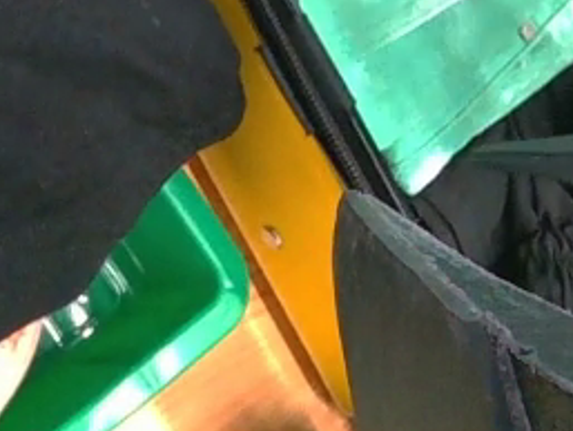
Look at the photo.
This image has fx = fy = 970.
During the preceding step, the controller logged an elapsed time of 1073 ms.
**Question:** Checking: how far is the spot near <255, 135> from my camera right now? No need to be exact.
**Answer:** About 31 cm

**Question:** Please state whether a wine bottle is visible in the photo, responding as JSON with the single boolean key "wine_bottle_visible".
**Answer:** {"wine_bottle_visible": false}

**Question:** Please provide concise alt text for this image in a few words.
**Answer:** Green tray beside a yellow panel

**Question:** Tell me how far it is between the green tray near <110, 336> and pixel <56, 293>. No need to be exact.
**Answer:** About 7 cm

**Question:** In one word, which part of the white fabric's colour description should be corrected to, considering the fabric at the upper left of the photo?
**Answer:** Black

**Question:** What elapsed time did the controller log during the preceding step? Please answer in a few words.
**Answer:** 1073 ms

